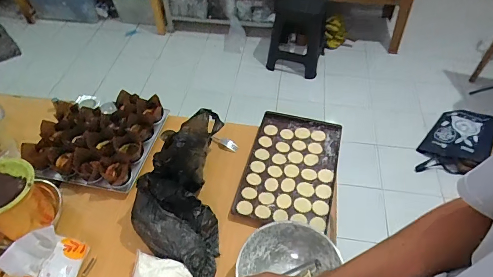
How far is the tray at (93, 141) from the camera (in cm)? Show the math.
Edges: (21, 146), (153, 146)
True span ≈ 37.4 cm
Apparent span = 153 − 21 = 132 px
Focal length ≈ 340 px
Depth = focal length × true span / apparent span = 340 × 37.4 / 132 = 96.3 cm
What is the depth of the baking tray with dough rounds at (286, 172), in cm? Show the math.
Edges: (284, 114), (264, 222)
True span ≈ 30.7 cm
Apparent span = √((284 − 264)² + (222 − 114)²) = 110 px
Depth = focal length × true span / apparent span = 340 × 30.7 / 110 = 94.9 cm
